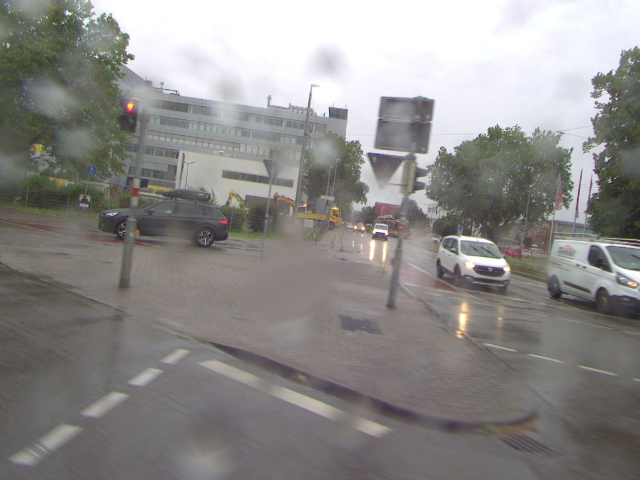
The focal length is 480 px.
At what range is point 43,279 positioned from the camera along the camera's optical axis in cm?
869

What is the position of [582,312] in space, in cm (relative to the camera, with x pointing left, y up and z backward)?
(-716, -191, -1280)

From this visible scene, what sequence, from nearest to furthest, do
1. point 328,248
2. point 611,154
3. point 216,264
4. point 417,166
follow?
point 417,166
point 216,264
point 328,248
point 611,154

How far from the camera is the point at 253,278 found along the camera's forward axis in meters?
11.8

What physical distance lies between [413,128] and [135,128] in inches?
215

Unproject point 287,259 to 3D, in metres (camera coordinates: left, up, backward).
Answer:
(1.24, -0.72, -18.89)

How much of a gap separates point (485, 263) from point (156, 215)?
38.8 ft

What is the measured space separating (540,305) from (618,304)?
6.36ft

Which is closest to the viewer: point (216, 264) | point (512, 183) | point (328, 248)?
point (216, 264)

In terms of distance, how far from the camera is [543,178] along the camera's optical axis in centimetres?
7710

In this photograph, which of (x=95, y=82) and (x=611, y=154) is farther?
(x=611, y=154)

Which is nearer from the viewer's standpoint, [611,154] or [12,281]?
[12,281]

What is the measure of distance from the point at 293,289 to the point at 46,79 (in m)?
31.6

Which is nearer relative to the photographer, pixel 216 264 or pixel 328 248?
pixel 216 264

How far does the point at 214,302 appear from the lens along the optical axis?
8424 mm

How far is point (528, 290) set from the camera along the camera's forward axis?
57.3 ft

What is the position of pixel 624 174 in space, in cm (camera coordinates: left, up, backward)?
(-3073, 637, -4689)

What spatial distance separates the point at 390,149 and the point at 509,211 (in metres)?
71.8

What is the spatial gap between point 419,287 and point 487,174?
69.0 meters

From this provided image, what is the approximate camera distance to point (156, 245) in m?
17.4

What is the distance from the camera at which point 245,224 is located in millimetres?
30856

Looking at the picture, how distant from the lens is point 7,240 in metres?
13.1

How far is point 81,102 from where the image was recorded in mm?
33903
